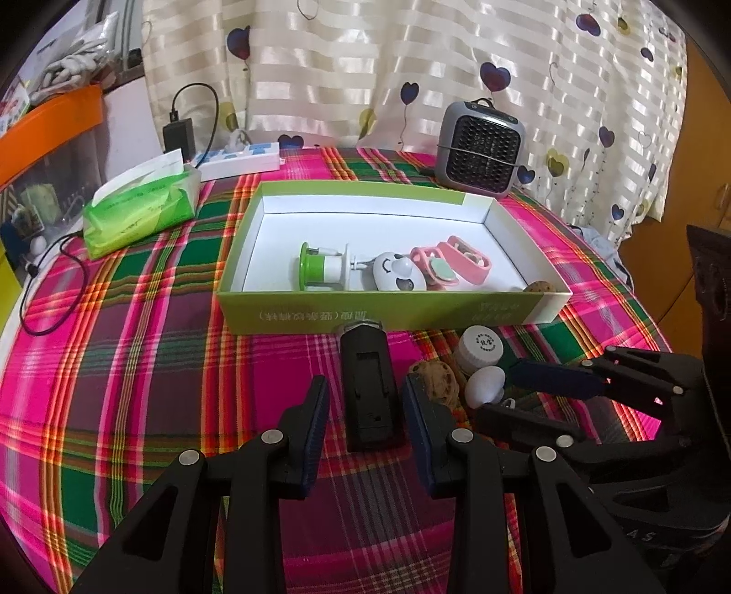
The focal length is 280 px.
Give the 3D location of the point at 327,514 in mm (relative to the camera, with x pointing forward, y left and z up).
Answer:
(99, 17, -90)

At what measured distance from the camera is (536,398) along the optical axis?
0.149m

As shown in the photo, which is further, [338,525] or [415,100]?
[415,100]

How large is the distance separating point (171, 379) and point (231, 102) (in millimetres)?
428

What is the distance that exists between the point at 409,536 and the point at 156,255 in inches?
10.88

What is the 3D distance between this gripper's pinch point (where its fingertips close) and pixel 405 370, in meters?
0.034

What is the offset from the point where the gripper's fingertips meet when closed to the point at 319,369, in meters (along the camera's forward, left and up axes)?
(0.019, 0.025, 0.002)

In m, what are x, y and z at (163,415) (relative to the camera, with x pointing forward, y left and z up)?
(0.115, 0.109, -0.056)

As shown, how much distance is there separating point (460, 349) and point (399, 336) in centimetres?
3.8

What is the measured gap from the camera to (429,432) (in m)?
0.080

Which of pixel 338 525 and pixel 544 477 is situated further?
pixel 338 525

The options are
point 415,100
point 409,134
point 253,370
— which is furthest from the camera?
point 409,134

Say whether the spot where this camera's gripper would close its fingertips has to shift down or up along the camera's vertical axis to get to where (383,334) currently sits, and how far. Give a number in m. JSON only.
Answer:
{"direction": "up", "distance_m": 0.022}

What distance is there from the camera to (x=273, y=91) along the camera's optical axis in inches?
12.68

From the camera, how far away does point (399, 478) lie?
11.4 cm

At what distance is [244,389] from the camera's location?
13.5cm

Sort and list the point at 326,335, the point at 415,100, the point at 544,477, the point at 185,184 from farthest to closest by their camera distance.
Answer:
the point at 415,100 > the point at 185,184 > the point at 326,335 > the point at 544,477

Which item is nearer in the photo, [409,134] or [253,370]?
[253,370]

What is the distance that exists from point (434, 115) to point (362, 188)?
1.086 feet

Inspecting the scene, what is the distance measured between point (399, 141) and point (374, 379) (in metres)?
0.490

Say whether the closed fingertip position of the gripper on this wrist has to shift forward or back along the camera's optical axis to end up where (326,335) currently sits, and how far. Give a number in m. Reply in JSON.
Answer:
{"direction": "forward", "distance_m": 0.035}

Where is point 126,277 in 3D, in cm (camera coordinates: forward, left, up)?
(17.6, 20.6, 2.8)

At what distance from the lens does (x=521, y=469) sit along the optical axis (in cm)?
6.3

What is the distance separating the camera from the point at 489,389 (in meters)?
0.128

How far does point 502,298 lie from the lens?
0.531ft

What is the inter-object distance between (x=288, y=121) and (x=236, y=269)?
1.180ft

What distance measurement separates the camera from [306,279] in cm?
16.8
